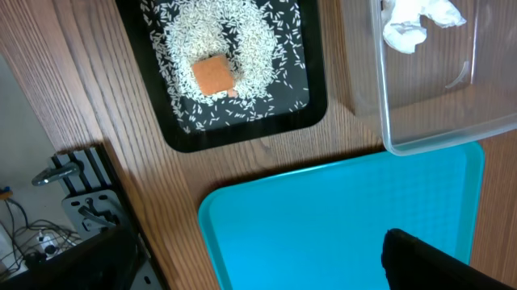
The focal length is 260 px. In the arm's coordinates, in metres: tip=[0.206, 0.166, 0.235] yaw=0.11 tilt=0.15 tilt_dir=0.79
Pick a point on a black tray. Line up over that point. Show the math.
Black tray: pixel (243, 137)
Going straight down, the gripper lands at: (236, 102)
Offset right in the picture: about 0.007 m
Offset up in the picture: about -0.040 m
Picture right, in the arm's axes = (cos(yaw), sin(yaw)) = (cos(0.11), sin(0.11)) = (0.994, 0.110)
Picture up, in the arm's axes = (-sin(yaw), cos(yaw)) = (-0.110, 0.994)
Move = offset right * picture right + offset up * picture up = 0.007 * (0.994, 0.110) + (-0.040) * (-0.110, 0.994) = (0.011, -0.039) m
Target = tip + move = (0.206, 0.166) + (0.011, -0.039) = (0.217, 0.127) m
Length of the move = sqrt(0.011^2 + (-0.039)^2) = 0.041 m
Lined up before the move (within 0.02 m)? 0.041 >= 0.02, so no
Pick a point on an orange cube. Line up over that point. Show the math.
Orange cube: pixel (214, 74)
Going straight down, the gripper lands at: (236, 102)
Offset right in the picture: about -0.024 m
Offset up in the picture: about 0.036 m
Picture right, in the arm's axes = (cos(yaw), sin(yaw)) = (cos(0.11), sin(0.11)) = (0.994, 0.110)
Picture up, in the arm's axes = (-sin(yaw), cos(yaw)) = (-0.110, 0.994)
Move = offset right * picture right + offset up * picture up = -0.024 * (0.994, 0.110) + 0.036 * (-0.110, 0.994) = (-0.028, 0.033) m
Target = tip + move = (0.206, 0.166) + (-0.028, 0.033) = (0.178, 0.199) m
Length of the move = sqrt((-0.028)^2 + 0.033^2) = 0.043 m
Lined up before the move (within 0.02 m)? 0.043 >= 0.02, so no
